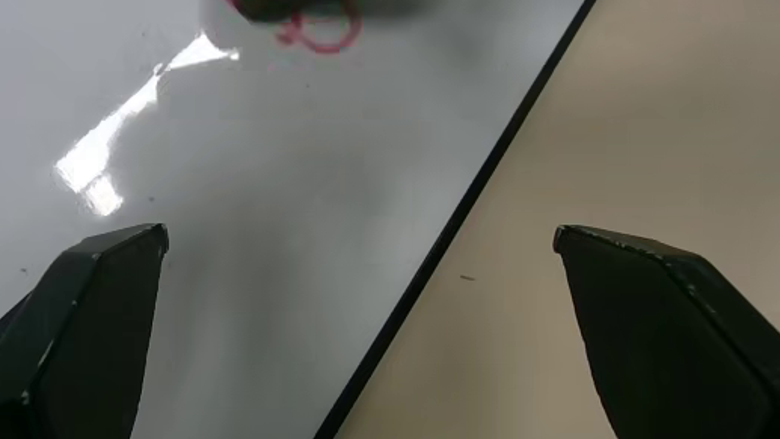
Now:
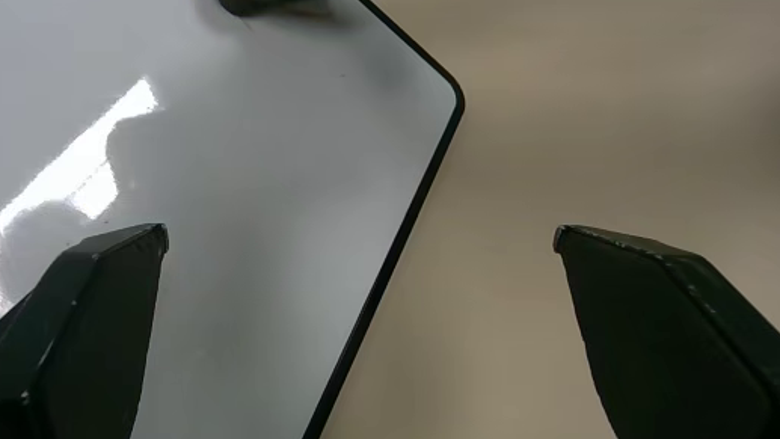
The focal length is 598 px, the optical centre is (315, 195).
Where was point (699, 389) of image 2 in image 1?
on the gripper
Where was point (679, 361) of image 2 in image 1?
on the gripper
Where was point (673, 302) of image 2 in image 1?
on the gripper
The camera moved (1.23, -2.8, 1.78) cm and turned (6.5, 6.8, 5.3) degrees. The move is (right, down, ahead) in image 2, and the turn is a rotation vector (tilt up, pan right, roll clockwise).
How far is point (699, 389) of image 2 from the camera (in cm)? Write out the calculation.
Match in image 1: it moves with the camera, so can't triangulate
Estimated depth ~ 6.7 cm
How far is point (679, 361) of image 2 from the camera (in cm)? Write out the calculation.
Match in image 1: it moves with the camera, so can't triangulate
Estimated depth ~ 7.1 cm
